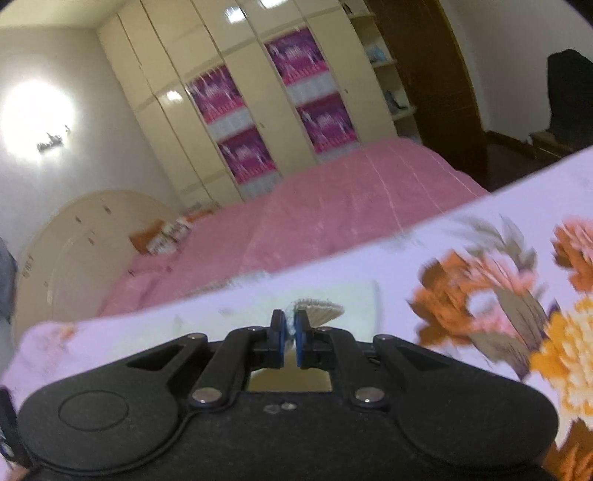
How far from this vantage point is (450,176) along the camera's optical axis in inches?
36.61

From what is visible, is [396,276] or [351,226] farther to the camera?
[351,226]

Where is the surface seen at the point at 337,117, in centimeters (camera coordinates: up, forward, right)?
(109.0, 202.6, 36.6)

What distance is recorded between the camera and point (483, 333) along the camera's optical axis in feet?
0.537

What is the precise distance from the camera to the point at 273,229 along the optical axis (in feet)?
3.864

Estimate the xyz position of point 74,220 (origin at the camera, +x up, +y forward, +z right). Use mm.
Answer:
(190, 1248, -1272)

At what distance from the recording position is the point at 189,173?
2317mm

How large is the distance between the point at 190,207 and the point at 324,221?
1.776 m

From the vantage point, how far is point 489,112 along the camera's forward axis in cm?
207.9

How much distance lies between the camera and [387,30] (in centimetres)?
182.6

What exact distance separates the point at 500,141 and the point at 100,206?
353.1cm

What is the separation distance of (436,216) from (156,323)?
788mm

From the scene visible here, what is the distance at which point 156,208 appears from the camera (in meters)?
2.016

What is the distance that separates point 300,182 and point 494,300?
1.498 metres

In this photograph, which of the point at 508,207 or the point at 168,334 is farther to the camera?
the point at 168,334

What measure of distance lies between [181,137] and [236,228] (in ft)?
4.067

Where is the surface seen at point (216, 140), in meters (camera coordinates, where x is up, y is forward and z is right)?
(0.955, 2.161, -0.642)

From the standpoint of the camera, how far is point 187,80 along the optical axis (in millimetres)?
1871

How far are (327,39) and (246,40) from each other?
63.8 cm

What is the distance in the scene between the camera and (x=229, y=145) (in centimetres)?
218.4

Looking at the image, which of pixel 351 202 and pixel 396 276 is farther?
pixel 351 202

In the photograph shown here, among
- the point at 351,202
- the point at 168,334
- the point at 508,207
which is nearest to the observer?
the point at 508,207

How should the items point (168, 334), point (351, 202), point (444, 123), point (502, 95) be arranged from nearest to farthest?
point (168, 334) → point (351, 202) → point (502, 95) → point (444, 123)
